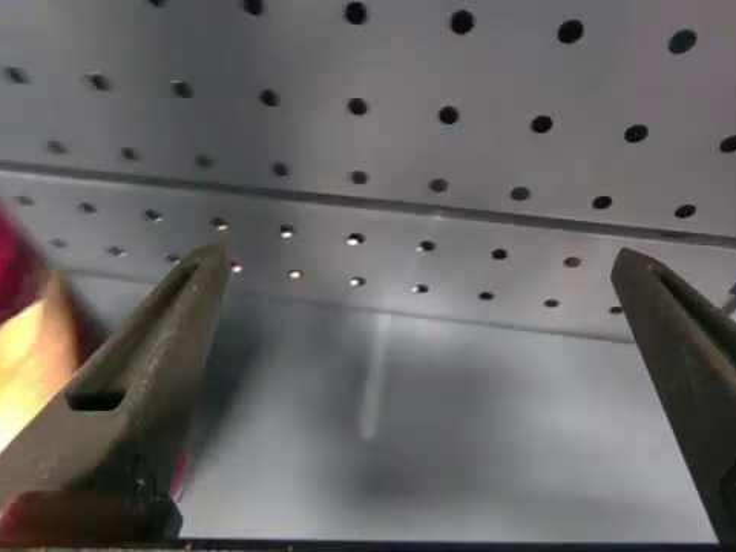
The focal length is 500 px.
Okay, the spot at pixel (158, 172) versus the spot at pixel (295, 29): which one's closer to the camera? spot at pixel (295, 29)
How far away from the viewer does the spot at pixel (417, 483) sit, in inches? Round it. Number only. 7
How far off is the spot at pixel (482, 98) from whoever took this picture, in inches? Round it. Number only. 5
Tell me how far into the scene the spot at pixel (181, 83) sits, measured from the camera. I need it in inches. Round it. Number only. 6
